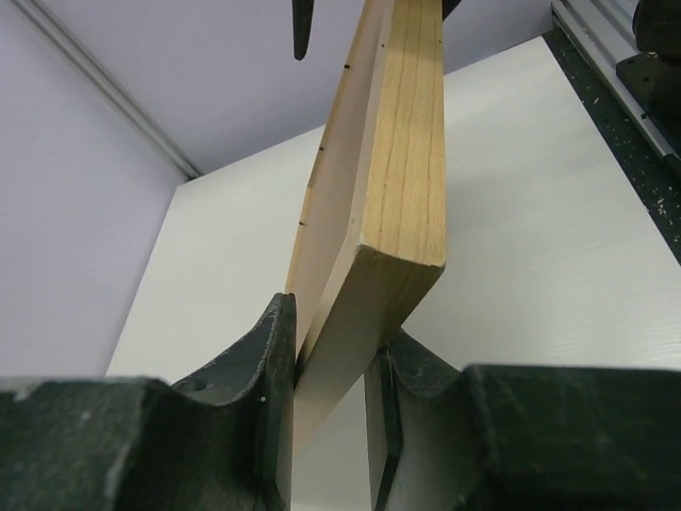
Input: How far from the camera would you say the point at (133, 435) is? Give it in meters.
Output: Close to 0.033 m.
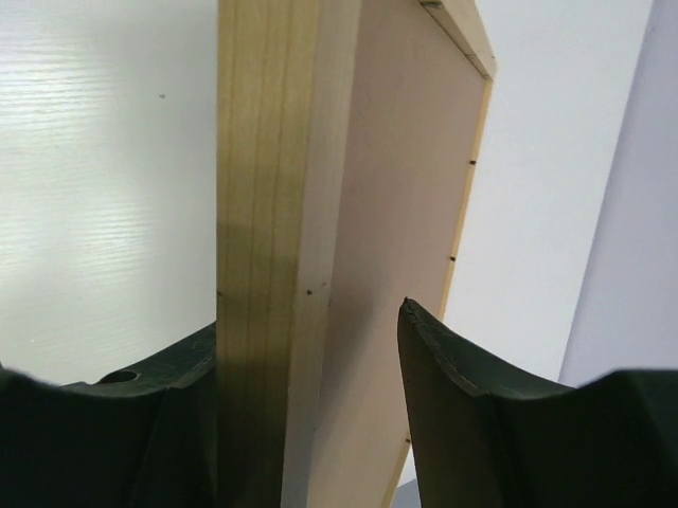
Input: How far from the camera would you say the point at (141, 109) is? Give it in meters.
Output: Close to 0.288 m.
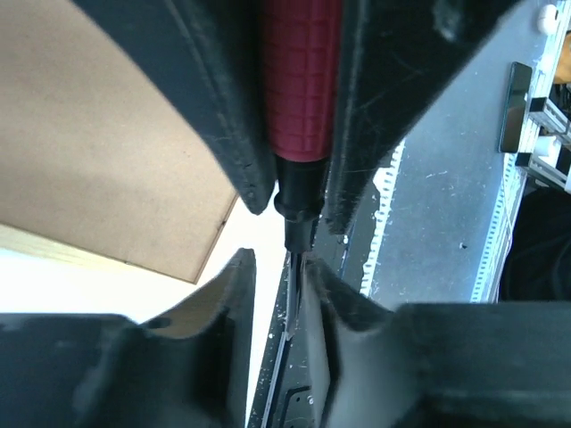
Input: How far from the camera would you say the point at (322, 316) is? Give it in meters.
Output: Close to 0.094 m.
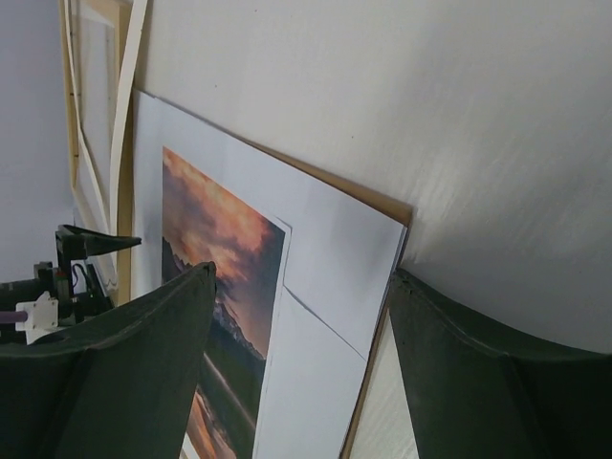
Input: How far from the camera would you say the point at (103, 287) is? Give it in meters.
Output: Close to 0.704 m.
